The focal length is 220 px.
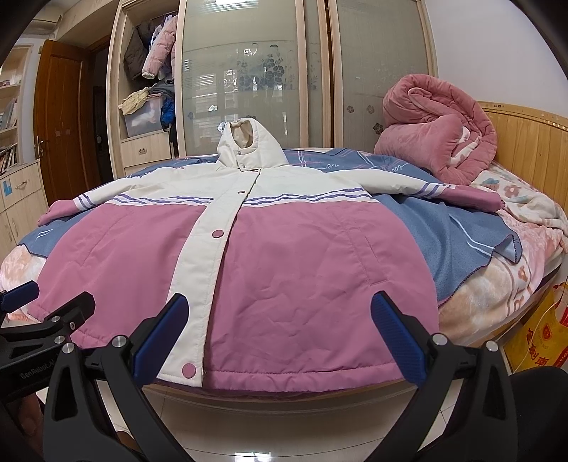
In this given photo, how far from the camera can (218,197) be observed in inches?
15.24

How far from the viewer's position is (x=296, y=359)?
174 mm

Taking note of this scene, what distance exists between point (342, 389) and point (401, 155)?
95.6 centimetres

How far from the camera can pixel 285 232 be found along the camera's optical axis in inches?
10.41

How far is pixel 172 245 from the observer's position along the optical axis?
9.62 inches

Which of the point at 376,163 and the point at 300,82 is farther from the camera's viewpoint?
the point at 300,82

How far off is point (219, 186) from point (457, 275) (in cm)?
47.8

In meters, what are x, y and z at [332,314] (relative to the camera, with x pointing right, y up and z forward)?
(0.049, -0.080, 0.194)

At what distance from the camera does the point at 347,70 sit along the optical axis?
105.7 centimetres

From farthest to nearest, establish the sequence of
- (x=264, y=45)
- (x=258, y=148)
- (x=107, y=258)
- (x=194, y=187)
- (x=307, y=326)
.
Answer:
(x=264, y=45), (x=258, y=148), (x=194, y=187), (x=107, y=258), (x=307, y=326)

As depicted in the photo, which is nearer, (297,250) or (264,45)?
(297,250)

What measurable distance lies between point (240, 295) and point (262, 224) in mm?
105

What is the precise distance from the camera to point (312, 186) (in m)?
0.414

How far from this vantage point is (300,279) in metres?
0.218

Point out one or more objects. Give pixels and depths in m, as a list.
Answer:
- rolled pink quilt (437, 132): 0.664 m

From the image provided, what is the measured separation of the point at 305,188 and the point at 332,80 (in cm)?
115.0

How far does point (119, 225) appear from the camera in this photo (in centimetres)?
26.9

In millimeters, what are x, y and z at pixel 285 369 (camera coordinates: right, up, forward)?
(4, -124, 169)
